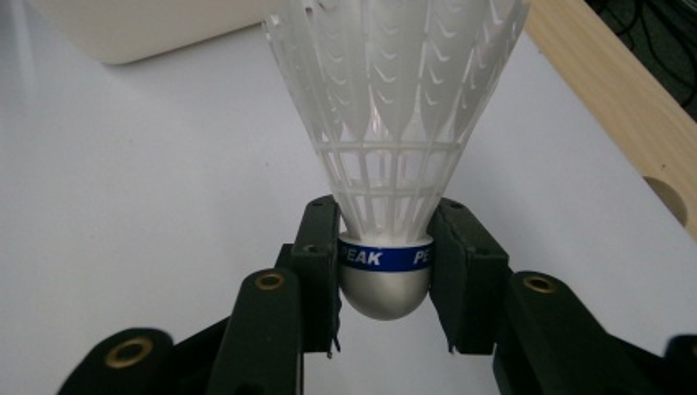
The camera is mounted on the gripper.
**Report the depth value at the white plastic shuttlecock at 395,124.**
7.5 cm

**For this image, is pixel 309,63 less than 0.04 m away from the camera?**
No

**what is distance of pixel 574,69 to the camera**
32.2 cm

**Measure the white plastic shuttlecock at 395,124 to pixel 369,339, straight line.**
17.5 cm

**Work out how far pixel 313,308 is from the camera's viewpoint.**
7.5 cm

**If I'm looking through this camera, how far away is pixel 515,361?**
6.6 cm

